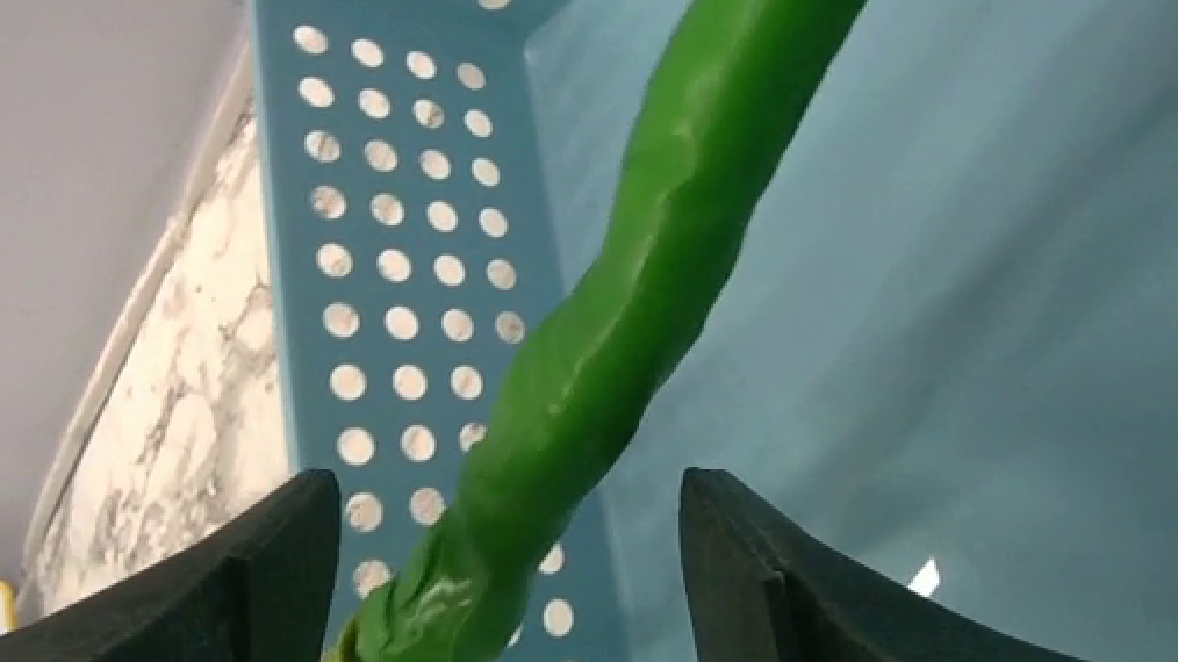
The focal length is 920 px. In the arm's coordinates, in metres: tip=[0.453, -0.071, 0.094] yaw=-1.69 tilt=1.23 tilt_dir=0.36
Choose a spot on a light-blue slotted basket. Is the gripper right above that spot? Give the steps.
Light-blue slotted basket: pixel (1023, 210)
Going straight down, the gripper lands at: (786, 478)
Offset right in the image ≈ 0.053 m
Offset up in the image ≈ 0.046 m
Image right, in the arm's axes = (cos(yaw), sin(yaw)) = (cos(-1.69), sin(-1.69)) = (-0.119, -0.993)
Image up, in the arm's axes = (-sin(yaw), cos(yaw)) = (0.993, -0.119)
Move = offset right · image right + offset up · image up = 0.053 · (-0.119, -0.993) + 0.046 · (0.993, -0.119) = (0.039, -0.058) m
New position = tip + move = (0.453, -0.071) + (0.039, -0.058) = (0.492, -0.129) m
Distance to move = √(0.039² + (-0.058)²) = 0.070 m
Lined up (within 0.02 m)? 0.070 ≥ 0.02, so no
